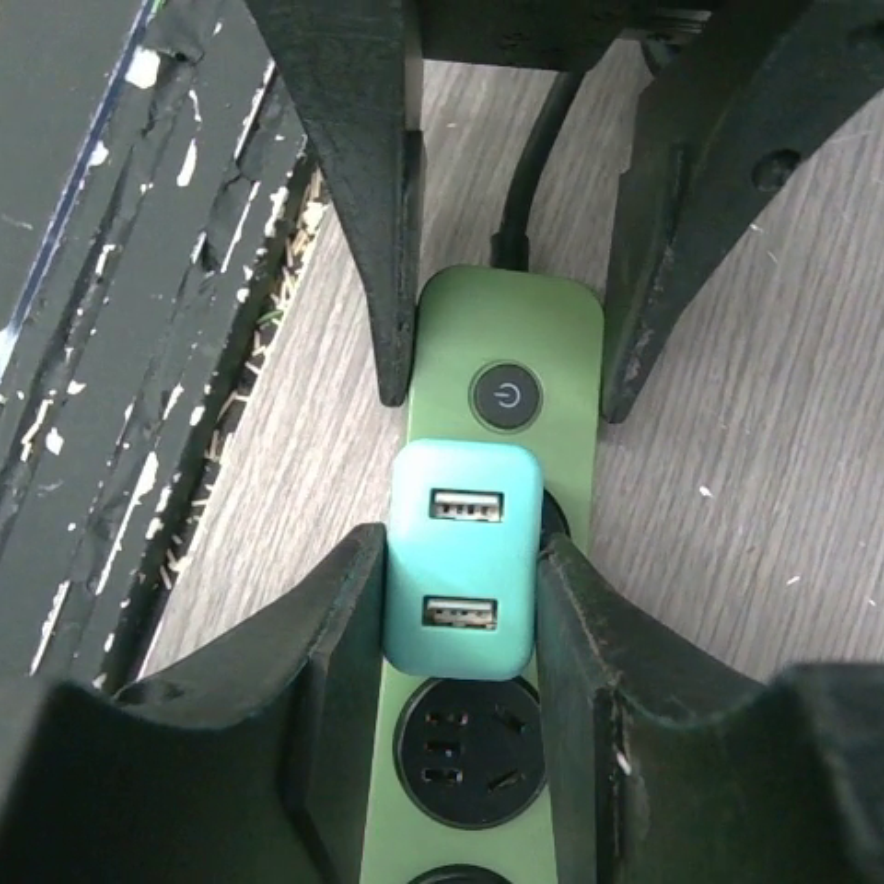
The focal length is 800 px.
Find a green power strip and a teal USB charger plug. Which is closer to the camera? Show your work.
Green power strip: at (507, 369), depth ~ 18.5 cm
Teal USB charger plug: at (463, 525), depth ~ 13.3 cm
Compare the depths: 13.3 < 18.5
Closer: teal USB charger plug
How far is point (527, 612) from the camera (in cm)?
13.3
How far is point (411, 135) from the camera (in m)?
0.14
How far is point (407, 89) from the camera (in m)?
0.12
